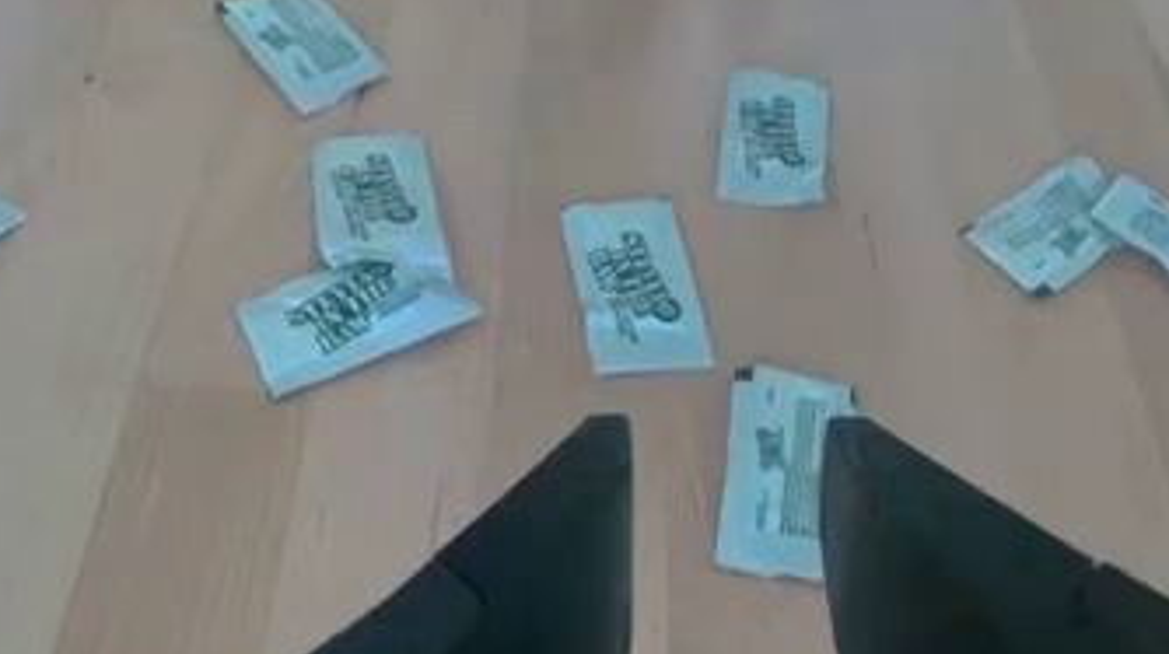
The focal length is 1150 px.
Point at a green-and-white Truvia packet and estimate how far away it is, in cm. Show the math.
Position in the image: (379, 222)
Endpoints: (316, 206), (435, 206)
Size in pixels = 435 - 316 = 119 px
Physical size ≈ 3.6 cm
Distance from the camera = focal length * physical size / size in pixels = 1150 * 3.6 / 119 = 34.8 cm
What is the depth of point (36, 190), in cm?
34.0
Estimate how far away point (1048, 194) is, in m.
0.376
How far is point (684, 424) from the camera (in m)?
0.310
